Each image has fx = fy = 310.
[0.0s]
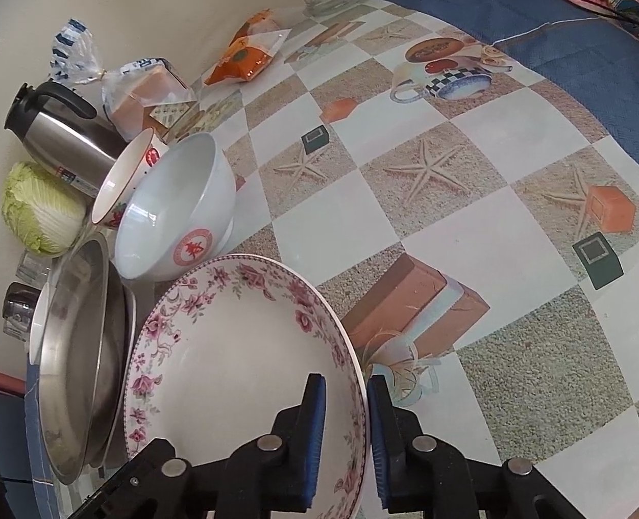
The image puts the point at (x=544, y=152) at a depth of 0.133 m.
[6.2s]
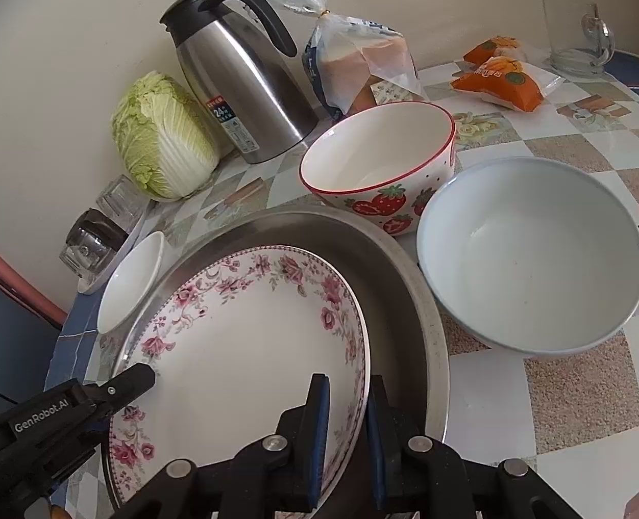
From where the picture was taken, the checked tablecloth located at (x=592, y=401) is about 0.099 m away.
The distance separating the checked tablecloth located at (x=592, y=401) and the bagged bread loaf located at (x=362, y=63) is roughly 0.356 m.
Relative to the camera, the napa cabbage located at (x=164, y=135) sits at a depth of 0.386 m.
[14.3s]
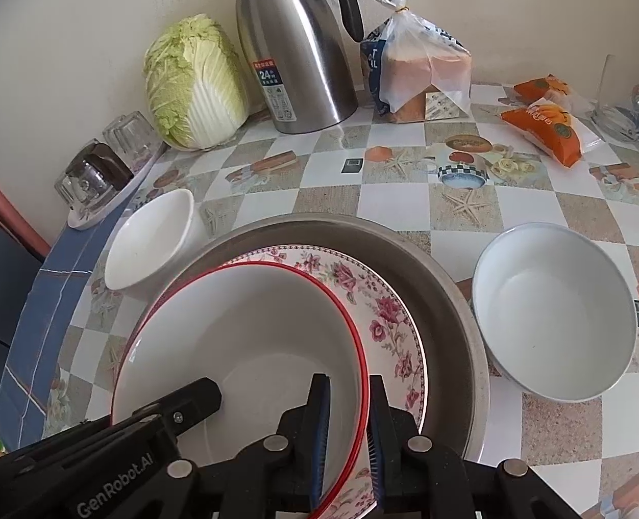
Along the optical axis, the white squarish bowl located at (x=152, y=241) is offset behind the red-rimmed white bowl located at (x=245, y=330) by 0.163 m.
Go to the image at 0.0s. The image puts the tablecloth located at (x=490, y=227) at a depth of 0.135 m.
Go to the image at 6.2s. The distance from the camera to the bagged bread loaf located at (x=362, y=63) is 0.293 m.
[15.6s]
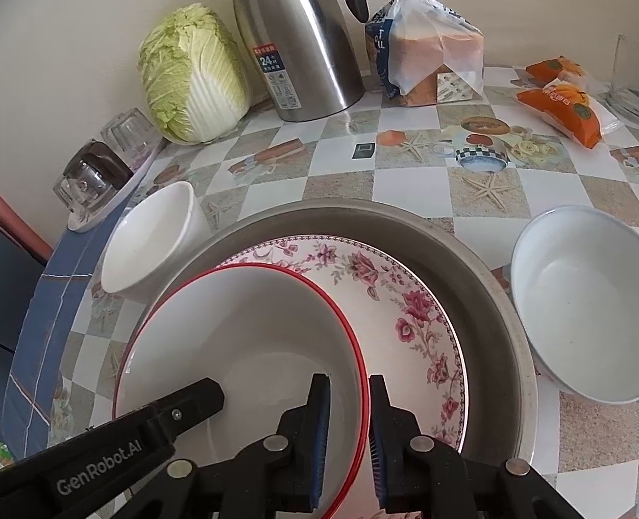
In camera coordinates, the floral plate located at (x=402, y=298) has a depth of 0.150 m.
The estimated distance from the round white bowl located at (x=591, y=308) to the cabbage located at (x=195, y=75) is 0.460 m.
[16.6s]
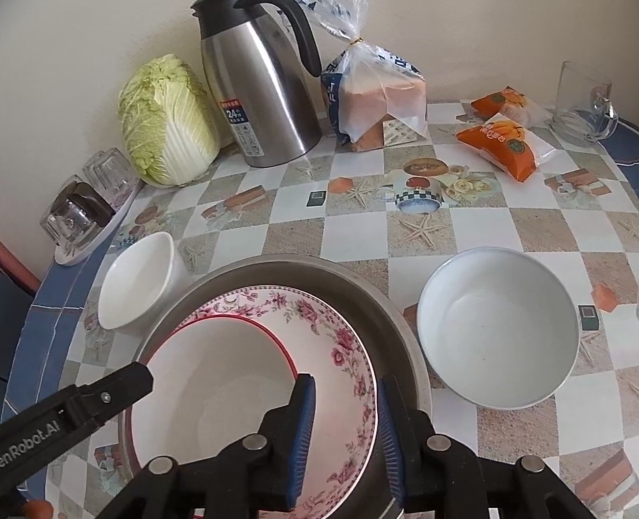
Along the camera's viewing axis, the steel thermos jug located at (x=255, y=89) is 0.353 m out.
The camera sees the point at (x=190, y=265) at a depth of 0.358 m.
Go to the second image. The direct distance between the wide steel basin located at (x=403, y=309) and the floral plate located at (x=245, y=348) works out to 0.107 m.
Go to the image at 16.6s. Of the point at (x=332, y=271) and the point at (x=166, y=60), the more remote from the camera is the point at (x=166, y=60).
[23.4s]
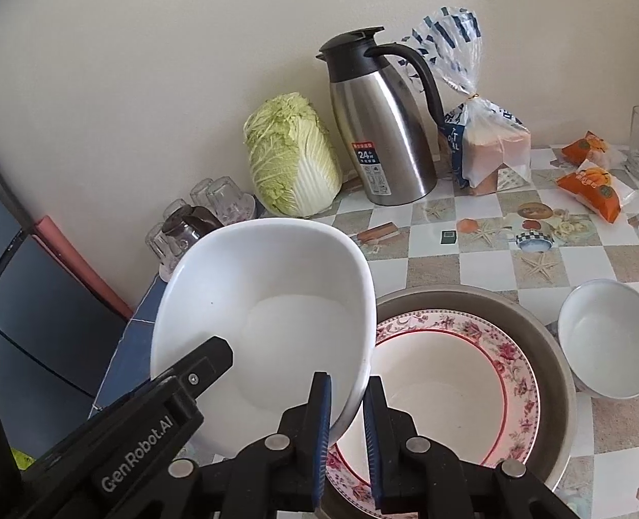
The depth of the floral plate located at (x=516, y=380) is 0.194 m.
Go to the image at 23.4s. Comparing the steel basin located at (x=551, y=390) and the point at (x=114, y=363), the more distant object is the point at (x=114, y=363).
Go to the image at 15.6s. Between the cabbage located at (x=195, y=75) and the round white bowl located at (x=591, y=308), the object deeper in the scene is the cabbage.
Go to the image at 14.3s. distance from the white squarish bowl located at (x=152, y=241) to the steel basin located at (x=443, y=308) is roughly 0.307 m
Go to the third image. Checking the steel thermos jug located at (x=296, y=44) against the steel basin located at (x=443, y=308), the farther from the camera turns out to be the steel thermos jug.
